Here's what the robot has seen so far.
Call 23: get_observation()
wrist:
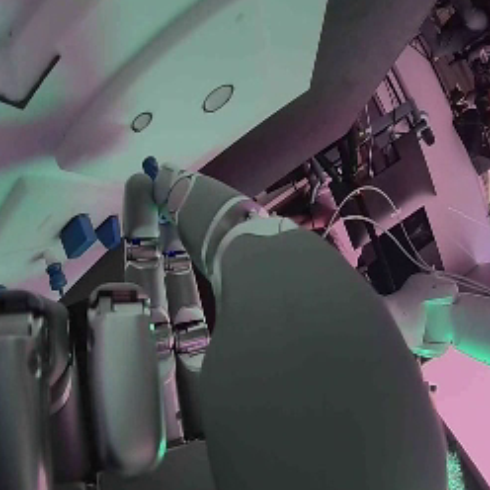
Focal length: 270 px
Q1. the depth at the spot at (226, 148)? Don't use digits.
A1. Twenty-six centimetres.

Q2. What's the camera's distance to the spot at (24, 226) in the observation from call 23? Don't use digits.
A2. Twelve centimetres.

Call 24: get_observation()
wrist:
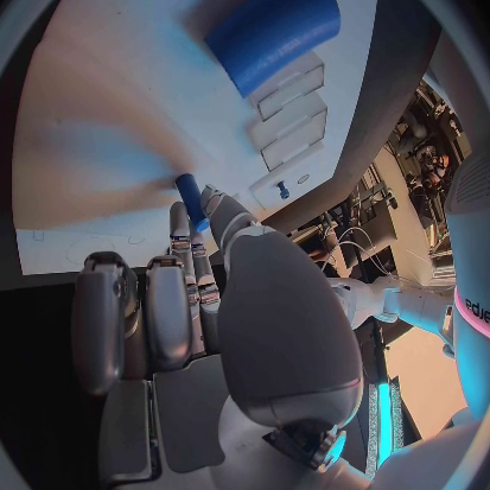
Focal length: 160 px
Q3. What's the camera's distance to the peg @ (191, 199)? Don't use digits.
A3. Thirteen centimetres.

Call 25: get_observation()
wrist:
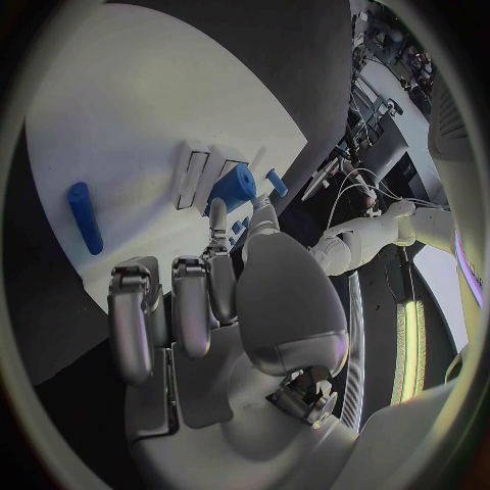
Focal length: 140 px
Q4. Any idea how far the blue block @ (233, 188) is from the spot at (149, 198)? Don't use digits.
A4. Eight centimetres.

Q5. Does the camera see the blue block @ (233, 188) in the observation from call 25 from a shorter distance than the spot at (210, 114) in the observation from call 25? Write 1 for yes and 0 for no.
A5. 0

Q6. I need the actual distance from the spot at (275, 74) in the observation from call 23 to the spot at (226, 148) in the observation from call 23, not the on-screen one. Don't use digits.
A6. Nine centimetres.

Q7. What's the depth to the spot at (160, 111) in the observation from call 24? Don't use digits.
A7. Eight centimetres.

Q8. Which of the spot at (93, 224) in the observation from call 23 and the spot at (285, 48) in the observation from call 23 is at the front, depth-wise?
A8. The spot at (285, 48) in the observation from call 23.

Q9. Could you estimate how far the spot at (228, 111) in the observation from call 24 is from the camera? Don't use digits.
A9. Ten centimetres.

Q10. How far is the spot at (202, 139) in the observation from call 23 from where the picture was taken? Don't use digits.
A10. Twenty centimetres.

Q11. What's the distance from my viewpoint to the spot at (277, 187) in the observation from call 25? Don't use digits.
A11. Twenty-two centimetres.

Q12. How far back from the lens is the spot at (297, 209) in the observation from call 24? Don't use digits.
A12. Forty-four centimetres.

